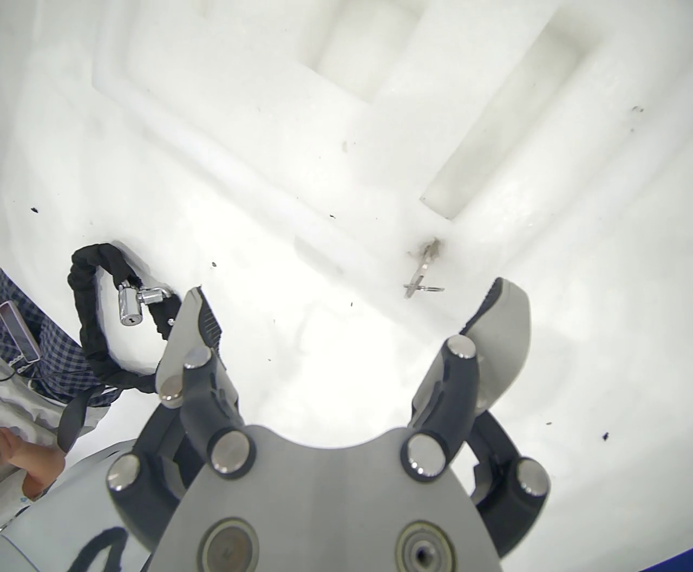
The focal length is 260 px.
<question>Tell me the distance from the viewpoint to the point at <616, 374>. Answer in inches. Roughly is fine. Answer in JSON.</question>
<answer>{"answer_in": 6}</answer>
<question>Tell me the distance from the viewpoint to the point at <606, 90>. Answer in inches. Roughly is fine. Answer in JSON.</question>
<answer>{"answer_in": 4}</answer>
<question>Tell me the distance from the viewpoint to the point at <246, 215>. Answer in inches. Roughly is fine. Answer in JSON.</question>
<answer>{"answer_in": 8}</answer>
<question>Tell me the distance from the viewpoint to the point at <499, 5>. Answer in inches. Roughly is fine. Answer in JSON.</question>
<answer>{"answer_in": 4}</answer>
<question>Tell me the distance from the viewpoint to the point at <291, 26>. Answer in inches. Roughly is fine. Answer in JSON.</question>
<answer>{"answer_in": 5}</answer>
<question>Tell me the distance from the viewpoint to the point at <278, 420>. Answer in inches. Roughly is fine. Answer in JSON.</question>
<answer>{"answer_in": 12}</answer>
